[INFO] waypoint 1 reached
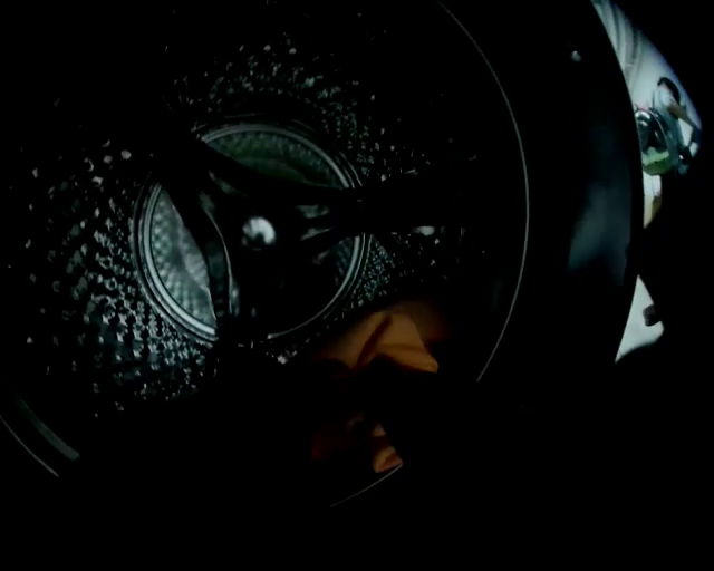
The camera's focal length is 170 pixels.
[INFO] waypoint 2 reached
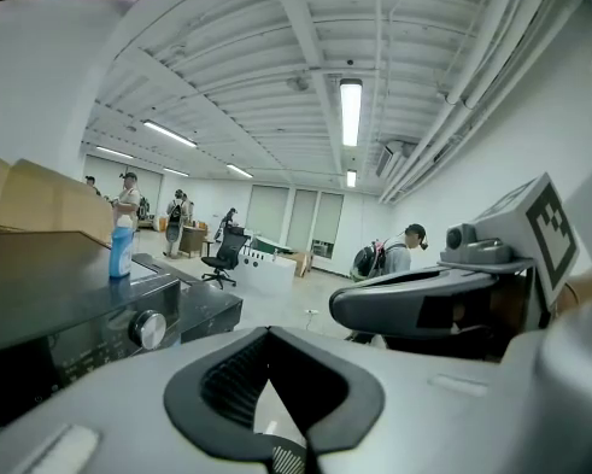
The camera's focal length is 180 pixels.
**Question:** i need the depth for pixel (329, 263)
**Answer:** Approx. 4.882 meters

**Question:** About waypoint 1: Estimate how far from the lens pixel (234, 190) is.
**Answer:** Approx. 0.270 meters

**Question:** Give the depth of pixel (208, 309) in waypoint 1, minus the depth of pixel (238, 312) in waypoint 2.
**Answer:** -0.563 meters

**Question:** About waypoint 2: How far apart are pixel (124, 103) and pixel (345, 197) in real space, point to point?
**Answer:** Approx. 5.257 meters

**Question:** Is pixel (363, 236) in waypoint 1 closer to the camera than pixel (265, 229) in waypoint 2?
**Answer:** Yes

